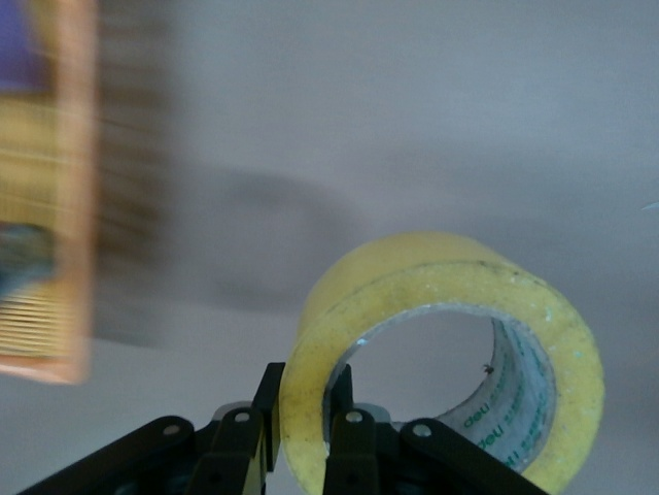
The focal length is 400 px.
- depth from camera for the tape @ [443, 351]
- Its depth is about 37 cm.
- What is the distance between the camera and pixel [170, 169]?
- Maybe 30 cm.
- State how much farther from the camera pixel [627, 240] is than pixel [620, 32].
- Something like 6 cm.
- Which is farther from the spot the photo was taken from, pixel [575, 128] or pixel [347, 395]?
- Looks like pixel [575, 128].
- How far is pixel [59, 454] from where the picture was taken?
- Pixel [59, 454] sits about 39 cm away.
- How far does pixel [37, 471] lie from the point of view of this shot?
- Maybe 40 cm.
